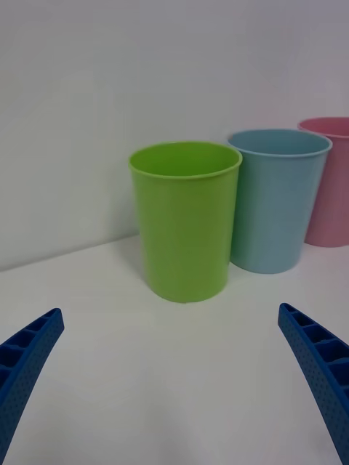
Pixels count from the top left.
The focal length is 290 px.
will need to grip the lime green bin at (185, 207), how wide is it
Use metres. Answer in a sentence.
The width across the lime green bin at (185, 207) works out to 0.139 m.

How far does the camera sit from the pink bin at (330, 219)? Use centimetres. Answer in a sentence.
The pink bin at (330, 219) lies at roughly 54.6 cm from the camera.

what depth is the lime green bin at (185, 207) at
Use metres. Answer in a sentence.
The z-distance from the camera to the lime green bin at (185, 207) is 0.369 m.

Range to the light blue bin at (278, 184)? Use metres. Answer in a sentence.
In this image, the depth of the light blue bin at (278, 184) is roughly 0.420 m.

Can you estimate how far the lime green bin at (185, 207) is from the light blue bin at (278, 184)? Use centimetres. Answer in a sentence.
distance from the light blue bin at (278, 184) to the lime green bin at (185, 207) is roughly 15.3 cm

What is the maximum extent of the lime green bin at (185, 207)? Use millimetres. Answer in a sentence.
The real-world length of the lime green bin at (185, 207) comes to approximately 264 mm.

